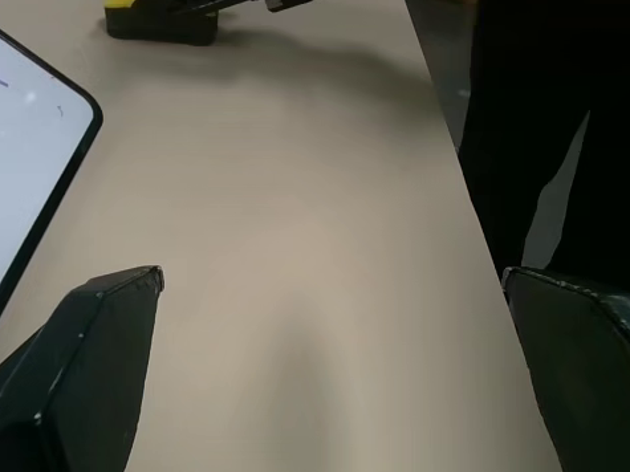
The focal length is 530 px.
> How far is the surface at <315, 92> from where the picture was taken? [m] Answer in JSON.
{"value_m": 0.328}
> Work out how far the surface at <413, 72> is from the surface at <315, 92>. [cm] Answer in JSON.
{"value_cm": 8.2}
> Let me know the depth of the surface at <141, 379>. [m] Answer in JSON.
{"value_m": 0.090}
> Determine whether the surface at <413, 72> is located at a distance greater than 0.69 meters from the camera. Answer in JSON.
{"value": false}
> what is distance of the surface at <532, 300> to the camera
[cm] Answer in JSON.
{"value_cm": 9.6}
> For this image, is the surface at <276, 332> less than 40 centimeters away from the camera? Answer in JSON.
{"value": true}
